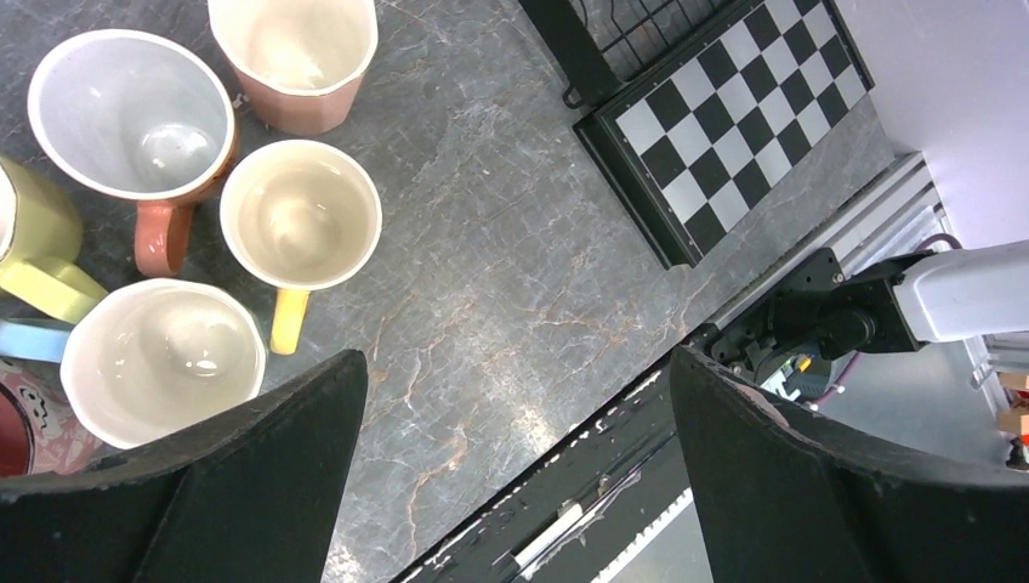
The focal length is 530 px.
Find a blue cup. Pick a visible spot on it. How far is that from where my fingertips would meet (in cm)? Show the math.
Where the fingertips would meet: at (515, 359), depth ≈ 14.9 cm
Blue cup: at (33, 339), depth ≈ 23.4 cm
Ahead = object depth − fingertip depth = 23.4 − 14.9 = 8.5 cm
Right of the fingertips ≈ -21.9 cm
Down from the fingertips ≈ 0.2 cm
Total distance = √(ahead² + right² + down²) = √(8.5² + (-21.9)² + 0.2²) = 23.5 cm
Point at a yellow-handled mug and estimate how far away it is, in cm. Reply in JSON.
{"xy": [44, 279], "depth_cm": 23.8}
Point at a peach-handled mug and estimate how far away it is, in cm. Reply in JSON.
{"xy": [130, 106], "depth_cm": 29.6}
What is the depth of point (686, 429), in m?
0.132
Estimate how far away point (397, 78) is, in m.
0.399
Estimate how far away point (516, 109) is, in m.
0.435
